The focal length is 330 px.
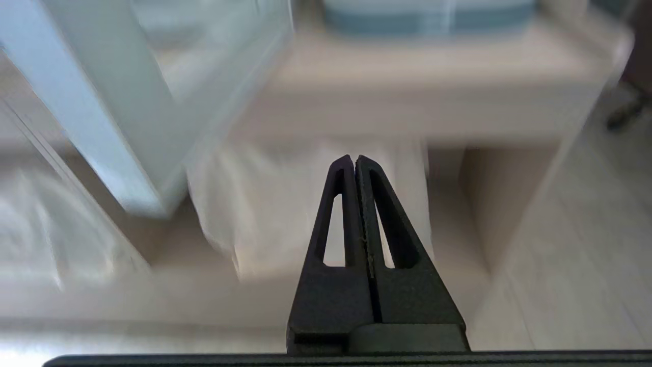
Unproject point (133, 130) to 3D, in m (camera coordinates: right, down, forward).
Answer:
(-0.133, -0.033, 0.223)

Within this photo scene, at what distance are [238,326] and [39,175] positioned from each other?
685 mm

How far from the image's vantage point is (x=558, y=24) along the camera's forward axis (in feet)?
1.578

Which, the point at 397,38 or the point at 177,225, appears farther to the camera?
the point at 177,225

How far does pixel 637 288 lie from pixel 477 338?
613mm

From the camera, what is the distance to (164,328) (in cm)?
111.3

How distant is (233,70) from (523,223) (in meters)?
0.583

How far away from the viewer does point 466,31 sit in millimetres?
471

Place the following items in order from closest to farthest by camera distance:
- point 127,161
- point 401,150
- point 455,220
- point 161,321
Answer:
point 127,161
point 401,150
point 455,220
point 161,321

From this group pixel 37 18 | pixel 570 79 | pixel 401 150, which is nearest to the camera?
pixel 37 18

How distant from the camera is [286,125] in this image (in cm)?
49.3

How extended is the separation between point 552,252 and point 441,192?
0.662 metres

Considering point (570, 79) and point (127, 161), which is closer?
point (127, 161)

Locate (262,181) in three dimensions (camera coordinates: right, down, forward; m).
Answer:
(-0.145, 0.001, 0.718)

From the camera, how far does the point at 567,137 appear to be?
47.6 cm

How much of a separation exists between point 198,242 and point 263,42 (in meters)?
0.638

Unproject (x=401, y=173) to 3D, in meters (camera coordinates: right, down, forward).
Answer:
(0.149, -0.016, 0.685)

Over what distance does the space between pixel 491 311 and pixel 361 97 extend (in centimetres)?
101.0

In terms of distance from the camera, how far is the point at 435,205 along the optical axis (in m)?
0.911

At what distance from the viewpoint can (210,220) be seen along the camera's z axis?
79.2 centimetres

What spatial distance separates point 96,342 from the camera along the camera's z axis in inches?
43.94

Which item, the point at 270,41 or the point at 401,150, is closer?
the point at 270,41

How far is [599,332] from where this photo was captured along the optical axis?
1063mm
